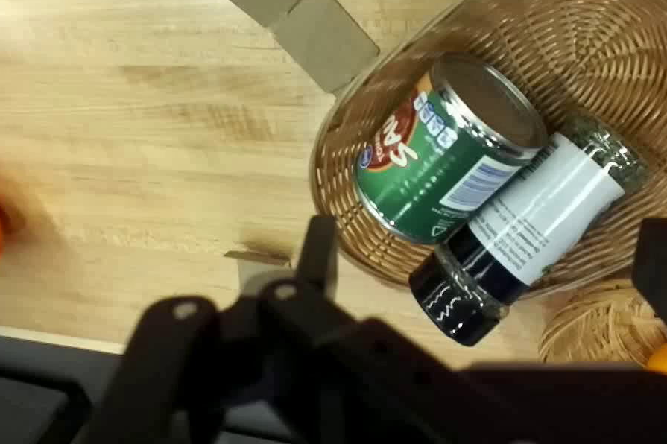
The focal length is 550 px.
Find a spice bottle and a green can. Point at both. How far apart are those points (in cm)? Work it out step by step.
Spice bottle: pixel (543, 209), depth ≈ 25.8 cm
Green can: pixel (431, 169), depth ≈ 24.9 cm
Difference in the image plane ≈ 5.7 cm
Depth difference = 25.8 - 24.9 = 0.9 cm
Straight-line distance = sqrt(difference in the image plane^2 + depth difference^2) = sqrt(5.7^2 + 0.9^2) = 5.8 cm
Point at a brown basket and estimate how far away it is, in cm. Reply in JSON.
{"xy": [662, 49], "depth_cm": 25.8}
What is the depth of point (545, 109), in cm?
29.0
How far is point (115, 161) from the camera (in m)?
0.398
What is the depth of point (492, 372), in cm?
9.3
